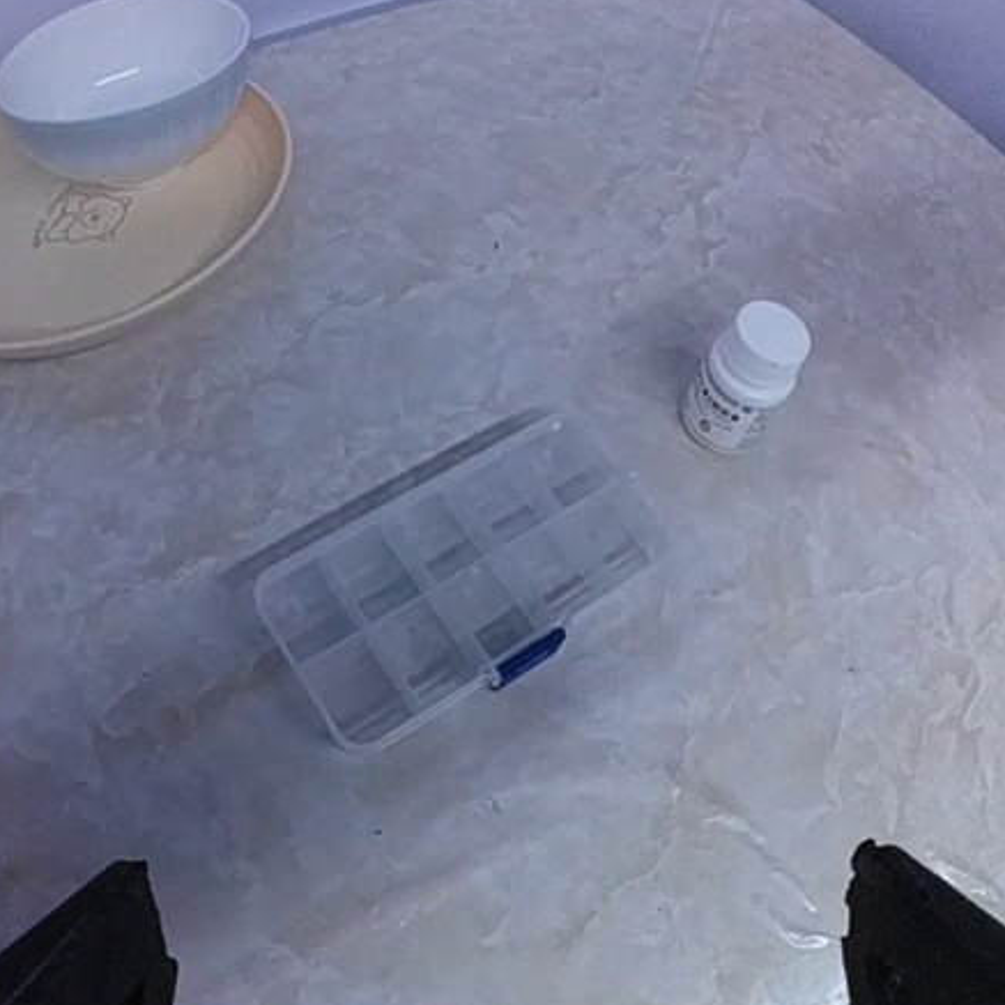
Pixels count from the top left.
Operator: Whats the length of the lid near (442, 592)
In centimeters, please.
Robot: 13.8 centimetres.
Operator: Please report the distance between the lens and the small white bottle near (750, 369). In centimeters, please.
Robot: 26.9 centimetres.
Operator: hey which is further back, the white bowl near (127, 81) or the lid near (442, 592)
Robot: The white bowl.
